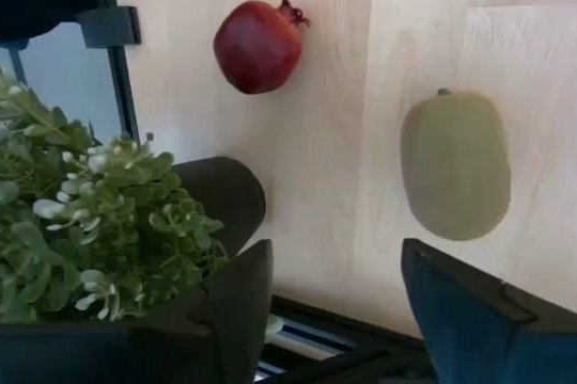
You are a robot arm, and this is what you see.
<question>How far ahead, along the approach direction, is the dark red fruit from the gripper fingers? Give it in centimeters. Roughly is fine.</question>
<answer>9 cm.</answer>
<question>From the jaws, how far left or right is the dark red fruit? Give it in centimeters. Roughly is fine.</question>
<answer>Left: 3 cm.</answer>
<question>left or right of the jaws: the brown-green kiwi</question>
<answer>Right.</answer>
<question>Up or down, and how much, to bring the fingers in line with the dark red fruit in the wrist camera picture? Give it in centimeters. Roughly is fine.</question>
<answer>Up: 6 cm.</answer>
